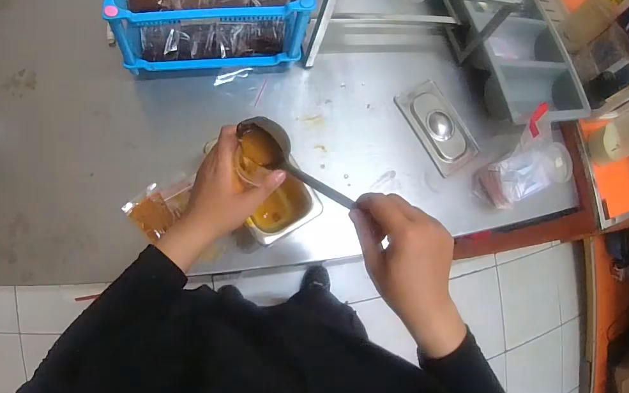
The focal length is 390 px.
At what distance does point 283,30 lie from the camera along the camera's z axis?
679 millimetres

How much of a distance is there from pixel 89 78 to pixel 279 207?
1.395 ft

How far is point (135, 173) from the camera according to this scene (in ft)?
1.94

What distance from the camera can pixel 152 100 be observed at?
0.63 meters

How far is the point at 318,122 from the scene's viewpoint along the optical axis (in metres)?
0.68

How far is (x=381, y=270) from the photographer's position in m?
0.34

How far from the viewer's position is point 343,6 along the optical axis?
32.86 inches

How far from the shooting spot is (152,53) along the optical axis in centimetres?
62.1

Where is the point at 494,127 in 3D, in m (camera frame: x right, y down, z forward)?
(0.393, -0.140, 0.772)

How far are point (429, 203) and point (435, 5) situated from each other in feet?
1.44

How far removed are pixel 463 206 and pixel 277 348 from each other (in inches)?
18.54

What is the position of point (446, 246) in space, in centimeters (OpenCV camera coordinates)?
(11.9, 4.4, 33.5)

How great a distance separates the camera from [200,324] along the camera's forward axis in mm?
380

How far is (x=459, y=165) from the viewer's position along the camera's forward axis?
71.6 centimetres

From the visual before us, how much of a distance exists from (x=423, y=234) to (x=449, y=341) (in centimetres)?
10.6

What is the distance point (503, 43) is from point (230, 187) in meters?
0.69

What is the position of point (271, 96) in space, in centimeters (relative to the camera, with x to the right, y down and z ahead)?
(-7.3, -17.6, 67.8)

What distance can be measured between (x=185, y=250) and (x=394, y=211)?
0.21 metres
